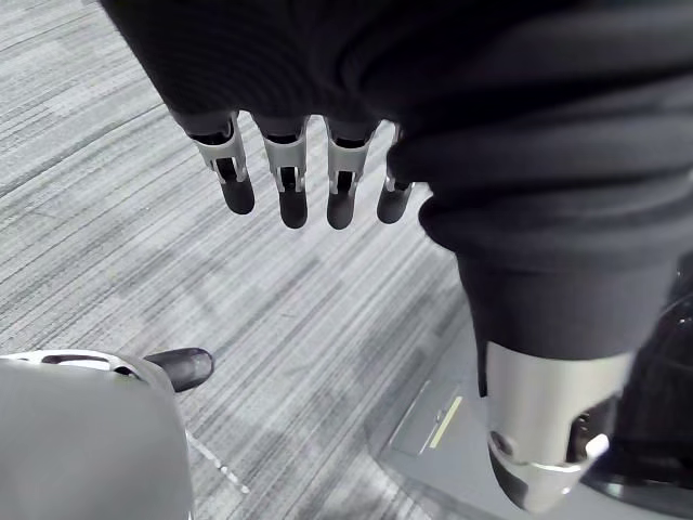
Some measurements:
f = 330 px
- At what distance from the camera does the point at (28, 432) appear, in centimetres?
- around 14.9 centimetres
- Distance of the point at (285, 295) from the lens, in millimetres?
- around 615 millimetres
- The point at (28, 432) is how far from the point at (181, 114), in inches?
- around 6.6 inches
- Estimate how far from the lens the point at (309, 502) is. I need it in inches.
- around 20.8 inches
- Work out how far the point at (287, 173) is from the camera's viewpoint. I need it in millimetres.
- around 155 millimetres
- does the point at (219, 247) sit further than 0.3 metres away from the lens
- yes
